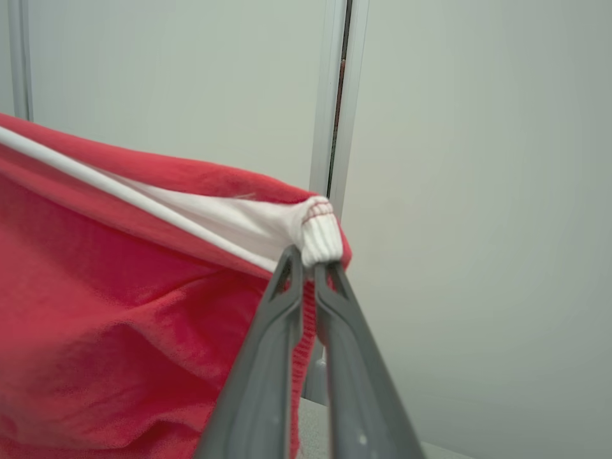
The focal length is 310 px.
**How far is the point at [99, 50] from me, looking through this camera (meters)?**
0.651

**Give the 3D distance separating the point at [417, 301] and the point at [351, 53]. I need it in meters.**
0.441

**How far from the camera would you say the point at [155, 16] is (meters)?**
0.594

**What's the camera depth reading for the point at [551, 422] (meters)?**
0.578

